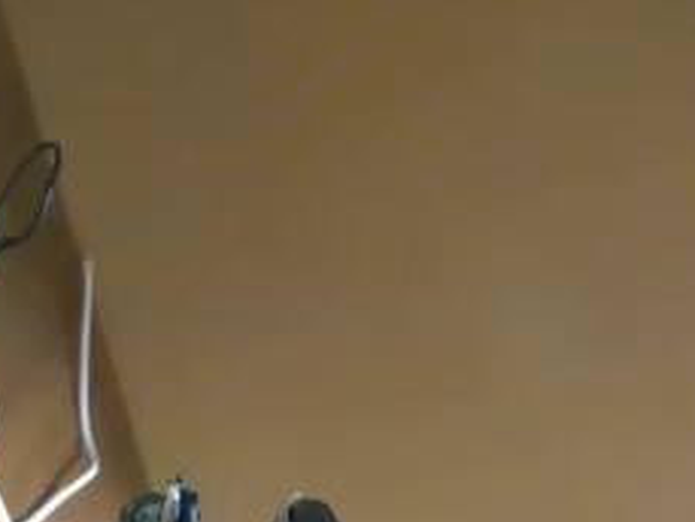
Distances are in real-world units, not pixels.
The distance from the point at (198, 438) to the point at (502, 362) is 33.7 cm.
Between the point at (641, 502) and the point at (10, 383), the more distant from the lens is the point at (641, 502).
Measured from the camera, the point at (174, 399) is 107.6 cm away.
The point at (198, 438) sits 108.6 cm from the camera.
